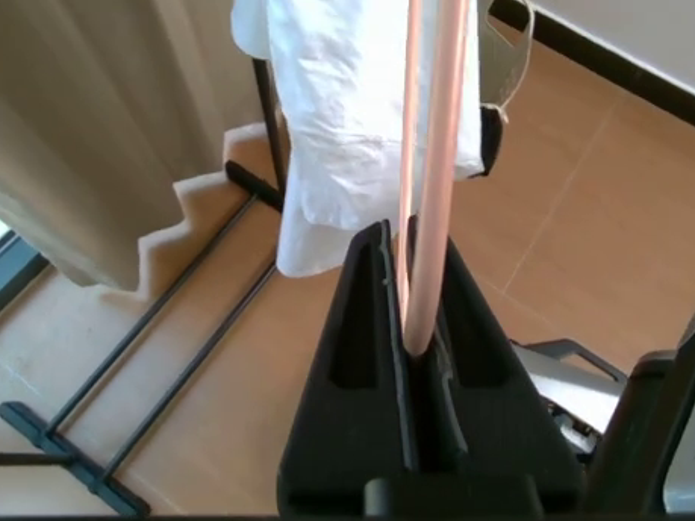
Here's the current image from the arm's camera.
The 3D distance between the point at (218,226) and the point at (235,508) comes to 26.8 in.
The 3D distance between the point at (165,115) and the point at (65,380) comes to 25.6 in.
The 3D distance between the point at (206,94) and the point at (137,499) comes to 34.7 in.
